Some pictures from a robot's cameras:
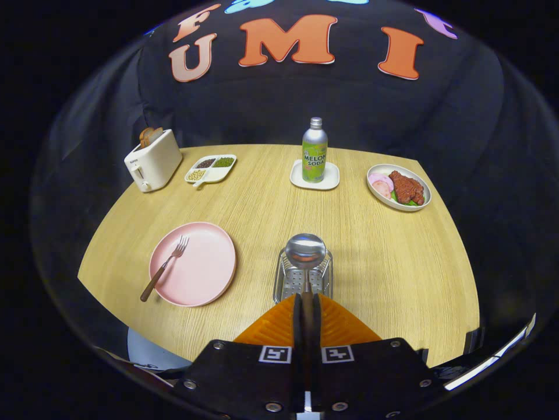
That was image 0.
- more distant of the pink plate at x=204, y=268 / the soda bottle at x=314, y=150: the soda bottle
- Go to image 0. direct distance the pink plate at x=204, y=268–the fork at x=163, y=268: 0.088 m
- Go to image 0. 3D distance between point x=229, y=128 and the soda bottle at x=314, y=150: 0.520 m
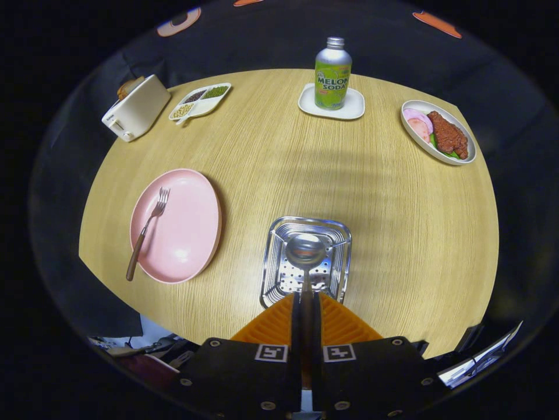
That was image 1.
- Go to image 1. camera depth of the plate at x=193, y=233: 0.278 m
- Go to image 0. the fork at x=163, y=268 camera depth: 0.308 m
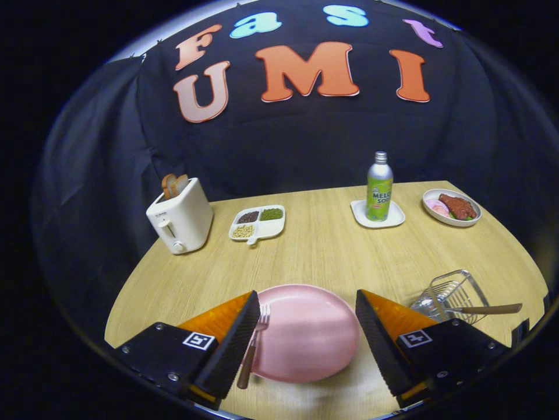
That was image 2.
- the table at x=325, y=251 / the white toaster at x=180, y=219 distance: 0.348 m
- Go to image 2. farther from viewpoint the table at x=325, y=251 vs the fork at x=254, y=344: the table
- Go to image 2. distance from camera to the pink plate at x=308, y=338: 0.213 m
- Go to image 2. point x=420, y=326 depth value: 0.063 m
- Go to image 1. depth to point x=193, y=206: 0.291 m
